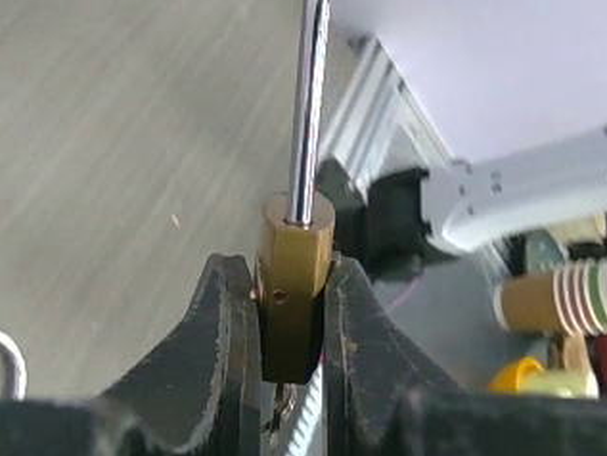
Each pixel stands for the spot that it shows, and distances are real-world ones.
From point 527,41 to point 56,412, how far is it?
2.875 feet

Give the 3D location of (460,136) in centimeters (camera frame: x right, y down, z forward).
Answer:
(20.6, -12.0, 98.2)

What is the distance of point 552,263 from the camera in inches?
47.90

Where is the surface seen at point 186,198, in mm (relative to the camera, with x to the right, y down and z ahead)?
(-93, -24, 601)

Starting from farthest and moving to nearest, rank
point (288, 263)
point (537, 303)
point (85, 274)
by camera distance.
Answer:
point (537, 303), point (85, 274), point (288, 263)

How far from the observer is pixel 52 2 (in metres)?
0.525

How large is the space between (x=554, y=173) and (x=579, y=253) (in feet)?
2.527

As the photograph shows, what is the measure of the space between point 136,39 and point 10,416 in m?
0.585

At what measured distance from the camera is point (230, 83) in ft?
2.191

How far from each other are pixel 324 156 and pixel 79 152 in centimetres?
30.3

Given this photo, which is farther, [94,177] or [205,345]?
[94,177]

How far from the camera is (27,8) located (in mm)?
507

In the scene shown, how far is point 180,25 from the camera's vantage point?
0.629 metres

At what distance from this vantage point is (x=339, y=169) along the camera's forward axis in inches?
30.43

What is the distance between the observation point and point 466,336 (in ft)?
3.108

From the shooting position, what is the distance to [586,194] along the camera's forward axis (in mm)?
491

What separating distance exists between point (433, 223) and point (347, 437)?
55.5cm

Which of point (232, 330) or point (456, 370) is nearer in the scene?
point (232, 330)

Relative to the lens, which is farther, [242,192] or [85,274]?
[242,192]

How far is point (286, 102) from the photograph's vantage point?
0.731m

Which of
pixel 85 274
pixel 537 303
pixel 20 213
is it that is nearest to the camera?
pixel 20 213

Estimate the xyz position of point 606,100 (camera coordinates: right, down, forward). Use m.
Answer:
(0.354, -0.149, 0.868)

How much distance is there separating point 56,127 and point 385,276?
297 mm
